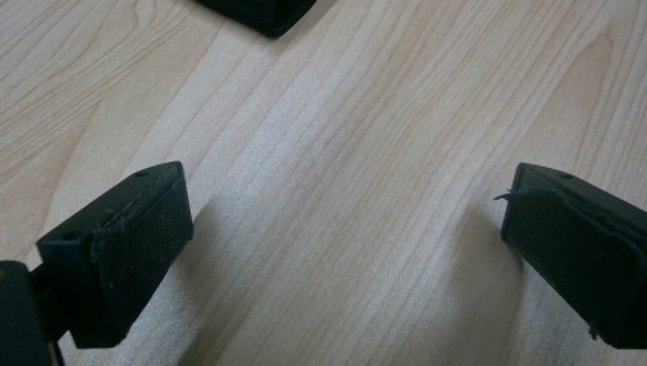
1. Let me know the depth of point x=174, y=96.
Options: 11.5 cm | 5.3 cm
11.5 cm
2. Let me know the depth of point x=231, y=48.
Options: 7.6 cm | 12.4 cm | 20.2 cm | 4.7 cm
12.4 cm
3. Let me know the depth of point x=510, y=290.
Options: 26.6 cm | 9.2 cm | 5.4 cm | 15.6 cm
9.2 cm
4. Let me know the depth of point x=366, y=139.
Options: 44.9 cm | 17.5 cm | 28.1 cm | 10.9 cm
10.9 cm
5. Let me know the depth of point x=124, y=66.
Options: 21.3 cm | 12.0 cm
12.0 cm
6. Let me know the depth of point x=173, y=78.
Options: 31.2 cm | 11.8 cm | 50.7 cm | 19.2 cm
11.8 cm
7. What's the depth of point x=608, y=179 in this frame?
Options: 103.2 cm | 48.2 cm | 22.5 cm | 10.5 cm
10.5 cm
